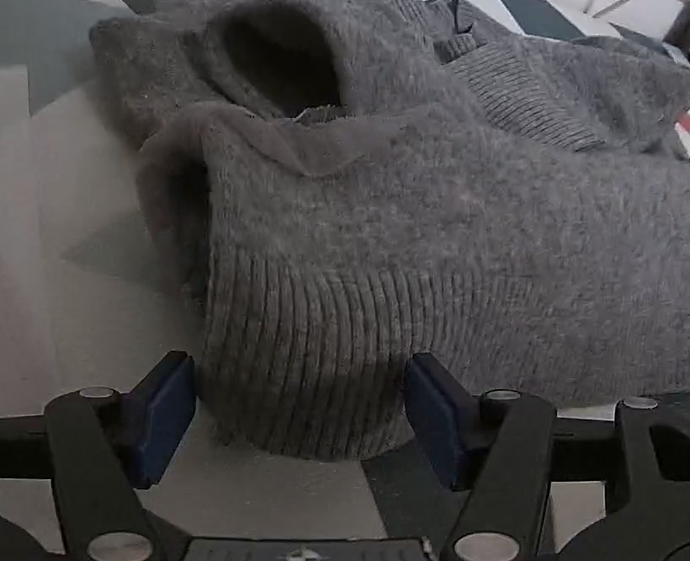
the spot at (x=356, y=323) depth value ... 15.2 centimeters
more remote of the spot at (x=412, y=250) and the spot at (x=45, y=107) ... the spot at (x=45, y=107)
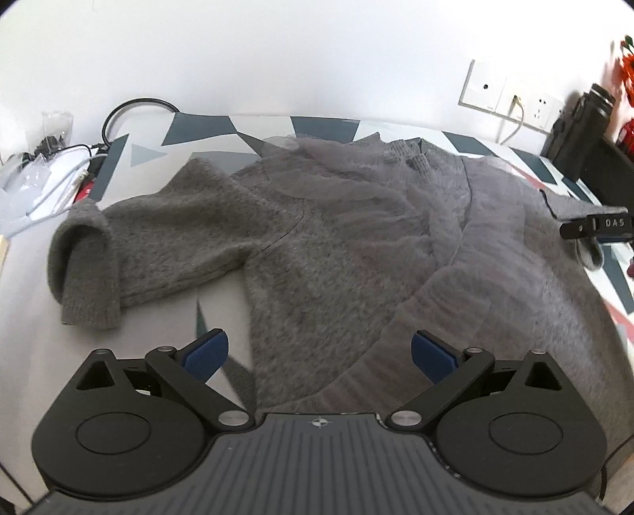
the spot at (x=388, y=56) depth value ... 36.6 centimeters
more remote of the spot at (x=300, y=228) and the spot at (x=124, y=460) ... the spot at (x=300, y=228)
